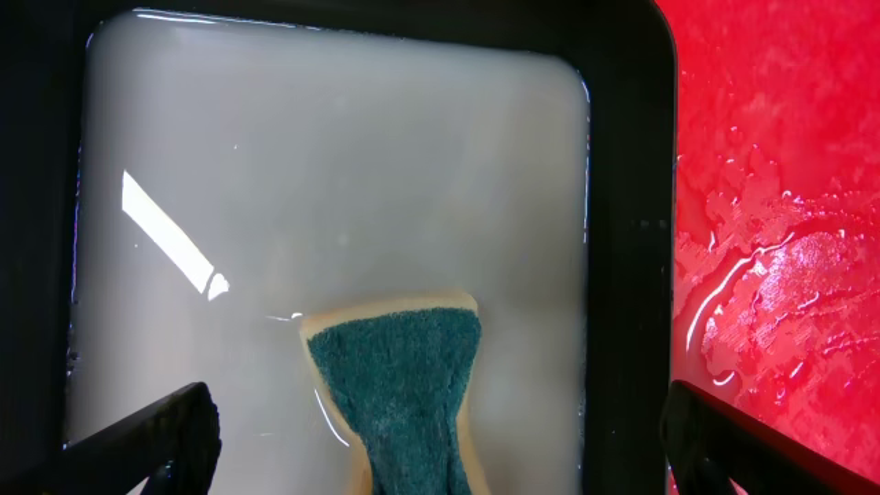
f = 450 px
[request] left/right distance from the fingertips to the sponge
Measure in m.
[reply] left 0.014
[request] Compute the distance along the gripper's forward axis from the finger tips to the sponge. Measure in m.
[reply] 0.037
